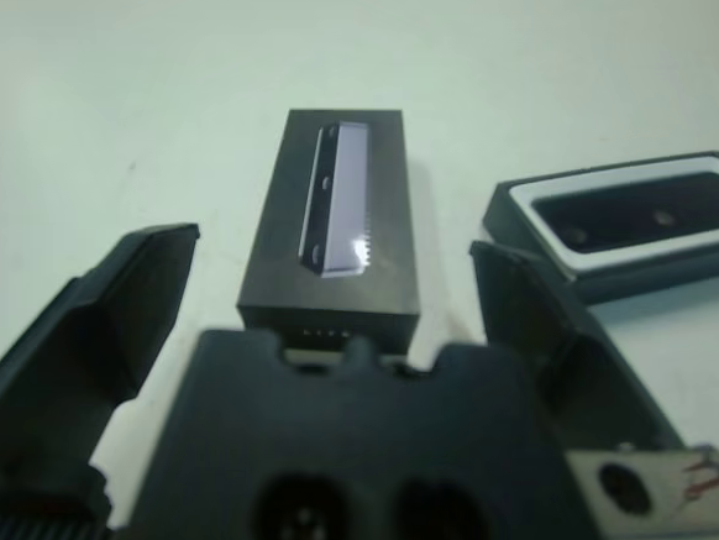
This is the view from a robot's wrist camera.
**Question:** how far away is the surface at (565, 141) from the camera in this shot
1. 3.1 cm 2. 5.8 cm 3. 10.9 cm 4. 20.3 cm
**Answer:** 4. 20.3 cm

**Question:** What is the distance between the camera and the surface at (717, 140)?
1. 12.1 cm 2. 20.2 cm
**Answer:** 2. 20.2 cm

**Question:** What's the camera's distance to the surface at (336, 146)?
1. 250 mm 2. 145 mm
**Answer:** 2. 145 mm

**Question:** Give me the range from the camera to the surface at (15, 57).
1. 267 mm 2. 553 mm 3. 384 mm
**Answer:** 1. 267 mm

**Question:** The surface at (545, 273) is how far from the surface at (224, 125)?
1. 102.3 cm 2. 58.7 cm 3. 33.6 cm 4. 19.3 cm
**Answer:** 4. 19.3 cm

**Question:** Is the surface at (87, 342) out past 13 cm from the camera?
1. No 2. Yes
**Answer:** 1. No

